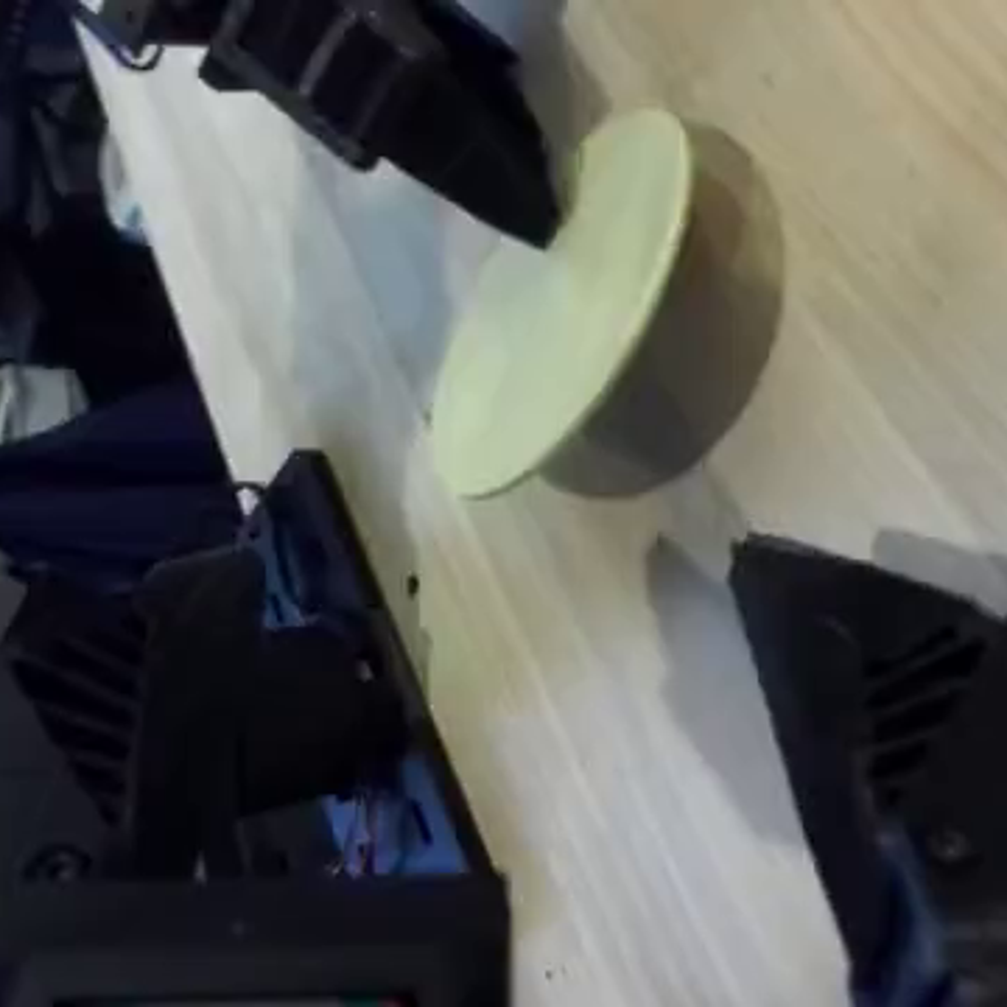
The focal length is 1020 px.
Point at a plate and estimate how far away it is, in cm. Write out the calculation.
Position in the image: (560, 309)
Opposite edges: (444, 481), (680, 127)
Size in the image = √((680 - 444)² + (481 - 127)²) = 425 px
Actual size ≈ 11.2 cm
Depth = focal length · actual size / size in the image = 1020 · 11.2 / 425 = 26.9 cm
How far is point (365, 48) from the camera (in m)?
0.26
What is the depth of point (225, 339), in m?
0.48
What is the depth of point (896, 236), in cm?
23.3
